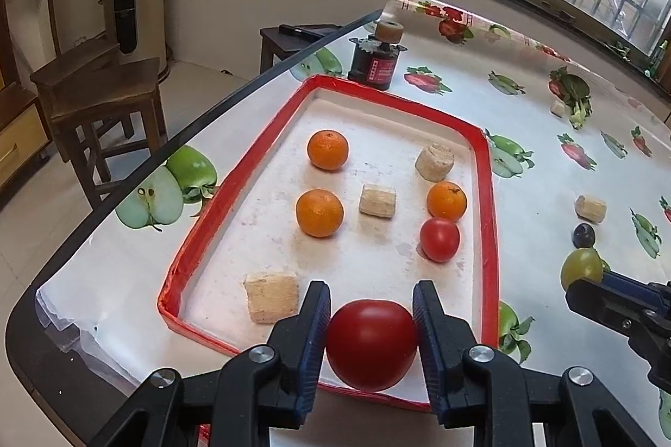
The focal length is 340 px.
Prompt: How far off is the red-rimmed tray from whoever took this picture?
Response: 235 mm

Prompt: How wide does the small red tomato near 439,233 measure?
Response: 30 mm

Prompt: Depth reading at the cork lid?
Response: 368 mm

